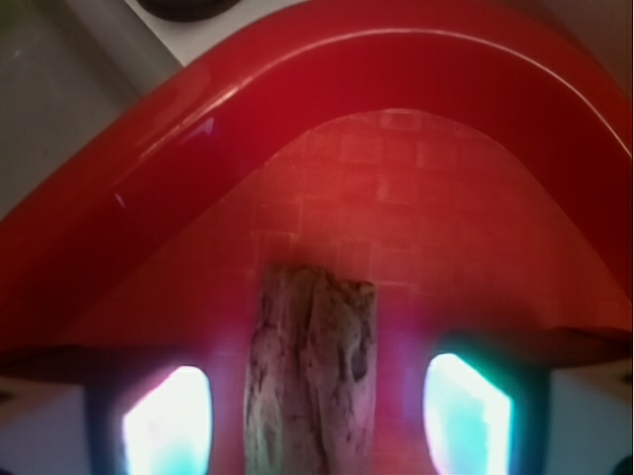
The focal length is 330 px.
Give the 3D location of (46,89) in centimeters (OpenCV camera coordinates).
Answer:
(-9.0, -5.4, 10.6)

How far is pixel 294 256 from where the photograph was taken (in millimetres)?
56

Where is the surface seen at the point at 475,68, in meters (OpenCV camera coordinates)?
(0.029, -0.029, 0.052)

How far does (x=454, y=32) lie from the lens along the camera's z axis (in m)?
0.049

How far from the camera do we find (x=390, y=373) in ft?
0.178

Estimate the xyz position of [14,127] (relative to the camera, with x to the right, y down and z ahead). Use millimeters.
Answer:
(-104, -42, 109)

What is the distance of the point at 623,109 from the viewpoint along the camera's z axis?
0.164 ft

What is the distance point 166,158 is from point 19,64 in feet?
0.389

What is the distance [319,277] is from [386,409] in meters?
0.025

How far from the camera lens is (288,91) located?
5.1 cm

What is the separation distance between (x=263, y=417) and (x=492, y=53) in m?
0.068

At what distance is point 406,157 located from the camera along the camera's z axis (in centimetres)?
5.9

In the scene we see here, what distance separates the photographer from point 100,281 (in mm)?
53

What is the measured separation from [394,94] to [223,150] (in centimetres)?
3.2

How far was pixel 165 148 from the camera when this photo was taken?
46 millimetres

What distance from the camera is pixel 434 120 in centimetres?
5.9

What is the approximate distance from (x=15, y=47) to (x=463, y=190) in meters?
0.160

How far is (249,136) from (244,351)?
3.6 cm
